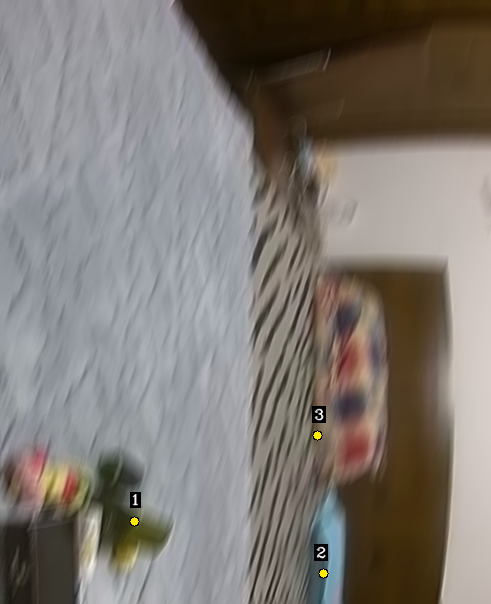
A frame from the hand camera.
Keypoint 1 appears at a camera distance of 39.9 centimetres.
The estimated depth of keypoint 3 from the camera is 166.6 centimetres.
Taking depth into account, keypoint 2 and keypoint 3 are 44.4 centimetres apart.
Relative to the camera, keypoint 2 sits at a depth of 157.0 centimetres.
